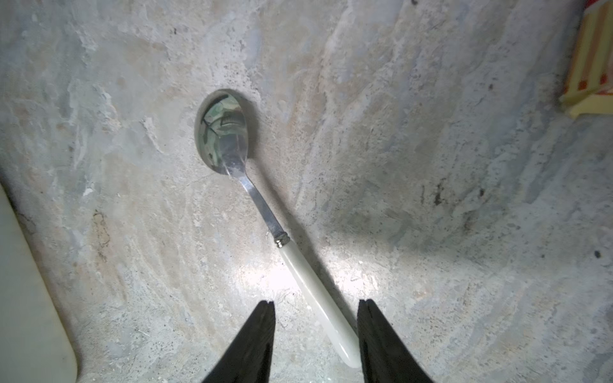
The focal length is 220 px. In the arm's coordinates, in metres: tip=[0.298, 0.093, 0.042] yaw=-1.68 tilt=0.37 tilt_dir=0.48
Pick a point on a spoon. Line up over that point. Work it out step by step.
Spoon: at (220, 132)
Going straight down, the gripper lands at: (324, 268)
Gap right in the picture ≈ -0.061 m
Gap up in the picture ≈ 0.075 m
Picture right, in the arm's axes = (cos(yaw), sin(yaw)) = (cos(-1.68), sin(-1.68)) = (-0.109, -0.994)
Picture up, in the arm's axes = (-sin(yaw), cos(yaw)) = (0.994, -0.109)
Move = gap right · picture right + gap up · picture up = -0.061 · (-0.109, -0.994) + 0.075 · (0.994, -0.109) = (0.081, 0.052) m
New position = tip + move = (0.298, 0.093) + (0.081, 0.052) = (0.379, 0.145) m
Distance to move = √(0.081² + 0.052²) = 0.096 m
Lined up before moving (within 0.02 m)? 0.096 ≥ 0.02, so no
